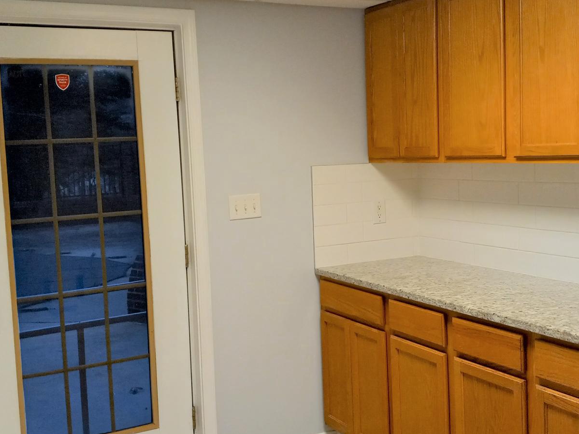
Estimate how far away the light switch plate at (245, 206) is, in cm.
359.4
